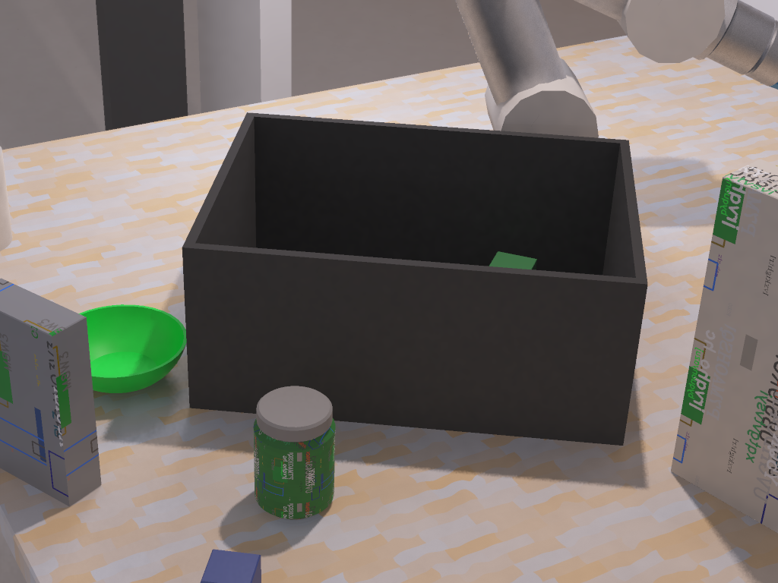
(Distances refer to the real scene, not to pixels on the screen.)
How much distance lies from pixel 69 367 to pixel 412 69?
2940 mm

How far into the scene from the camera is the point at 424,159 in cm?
143.5

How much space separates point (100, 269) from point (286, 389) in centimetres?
43.3

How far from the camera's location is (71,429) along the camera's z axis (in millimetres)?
1108

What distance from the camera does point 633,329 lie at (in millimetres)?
1178

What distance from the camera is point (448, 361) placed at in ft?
3.981

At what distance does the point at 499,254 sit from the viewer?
1.448 metres

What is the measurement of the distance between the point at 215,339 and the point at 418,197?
331 mm

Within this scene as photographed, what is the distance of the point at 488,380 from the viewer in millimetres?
1219

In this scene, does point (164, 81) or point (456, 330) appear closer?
point (456, 330)

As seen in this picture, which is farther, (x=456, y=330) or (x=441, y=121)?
(x=441, y=121)

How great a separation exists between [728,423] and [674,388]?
0.183 m

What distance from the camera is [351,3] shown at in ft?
14.439

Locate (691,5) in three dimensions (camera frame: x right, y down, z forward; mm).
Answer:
(320, -303, 1447)

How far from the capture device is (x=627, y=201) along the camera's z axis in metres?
1.289

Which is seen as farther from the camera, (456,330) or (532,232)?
(532,232)

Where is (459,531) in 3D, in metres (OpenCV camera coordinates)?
(0.058, 0.199, 1.131)
